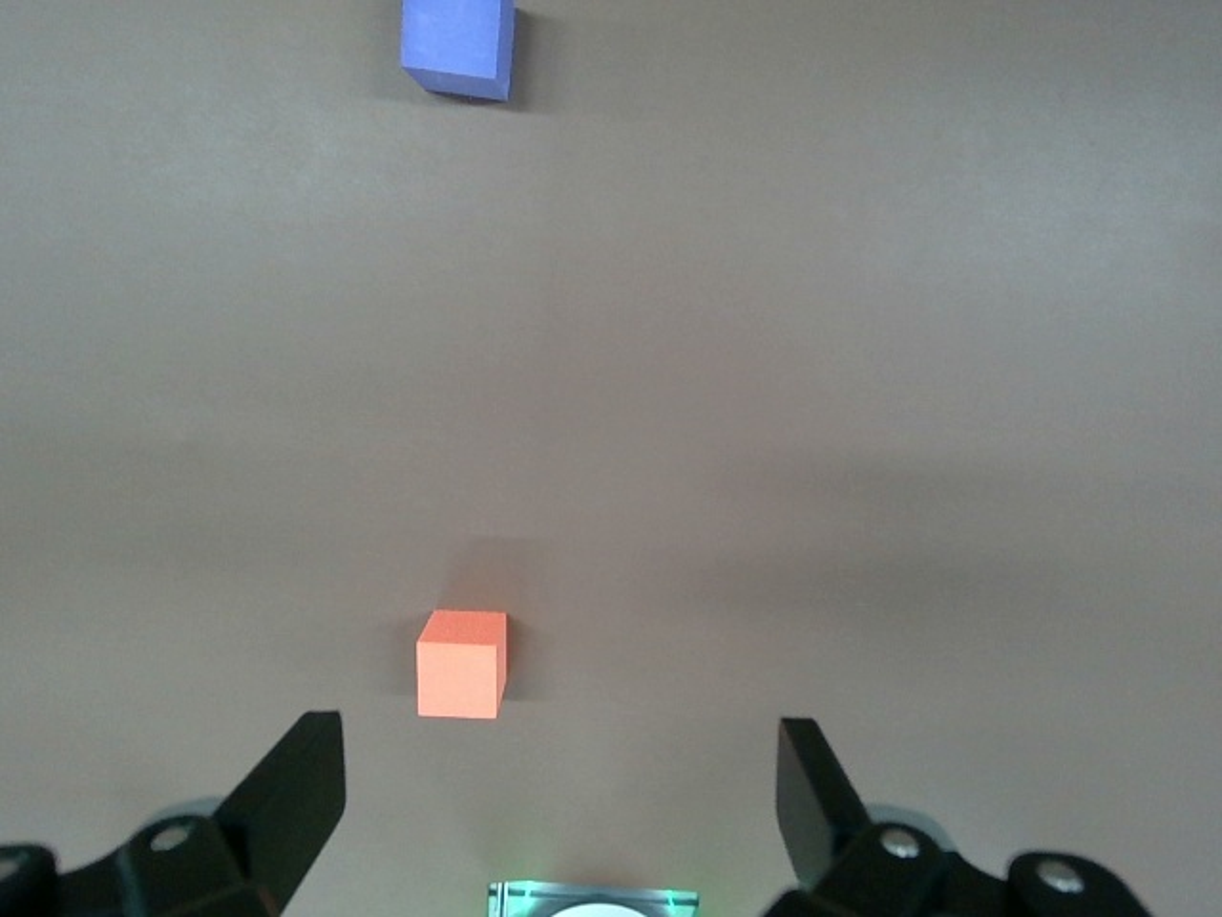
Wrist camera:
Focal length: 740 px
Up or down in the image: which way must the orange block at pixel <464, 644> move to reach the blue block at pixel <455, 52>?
Up

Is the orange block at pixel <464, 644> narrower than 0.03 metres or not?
No

